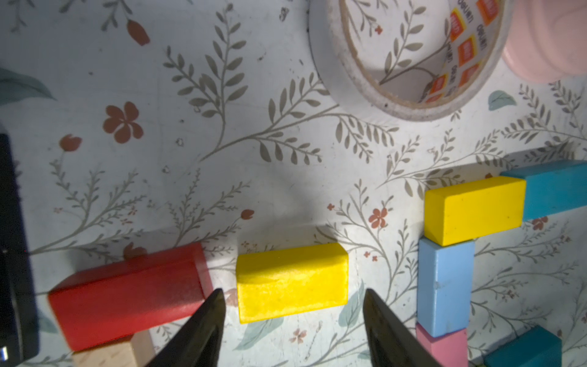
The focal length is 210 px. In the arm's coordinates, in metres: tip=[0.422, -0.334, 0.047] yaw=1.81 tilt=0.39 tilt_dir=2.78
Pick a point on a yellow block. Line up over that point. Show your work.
Yellow block: pixel (292, 283)
Where the gripper would land: (288, 286)
Error right in the picture ~ 0.001 m
Error up in the picture ~ 0.002 m
Picture right, in the arm's axes = (cos(yaw), sin(yaw)) = (cos(1.81), sin(1.81)) = (-0.237, 0.972)
Picture up, in the arm's axes = (-sin(yaw), cos(yaw)) = (-0.972, -0.237)
Move = error right * picture right + error up * picture up = 0.001 * (-0.237, 0.972) + 0.002 * (-0.972, -0.237) = (-0.002, 0.000) m
Goal = tip + move = (0.422, -0.334) + (-0.002, 0.000) = (0.420, -0.334) m
Length of the move = sqrt((-0.002)**2 + 0.000**2) = 0.002 m
Lined up to begin with (within 0.02 m)? 0.002 < 0.02, so yes
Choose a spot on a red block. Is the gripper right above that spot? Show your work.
Red block: pixel (127, 302)
Where the gripper would land: (288, 286)
Error right in the picture ~ -0.074 m
Error up in the picture ~ 0.002 m
Picture right, in the arm's axes = (cos(yaw), sin(yaw)) = (cos(1.81), sin(1.81)) = (-0.237, 0.972)
Picture up, in the arm's axes = (-sin(yaw), cos(yaw)) = (-0.972, -0.237)
Move = error right * picture right + error up * picture up = -0.074 * (-0.237, 0.972) + 0.002 * (-0.972, -0.237) = (0.016, -0.072) m
Goal = tip + move = (0.422, -0.334) + (0.016, -0.072) = (0.438, -0.406) m
Length of the move = sqrt(0.016**2 + (-0.072)**2) = 0.074 m
Lined up (within 0.02 m)? 0.074 >= 0.02, so no
